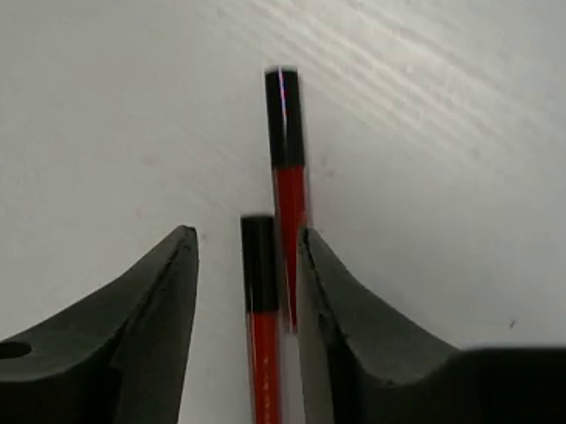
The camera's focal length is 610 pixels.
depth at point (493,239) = 23.7 centimetres.
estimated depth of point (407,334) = 8.6 centimetres.
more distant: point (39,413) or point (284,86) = Point (284,86).
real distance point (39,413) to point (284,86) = 19.7 centimetres.
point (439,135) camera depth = 23.5 centimetres.
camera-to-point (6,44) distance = 25.8 centimetres.
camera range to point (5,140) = 26.3 centimetres.
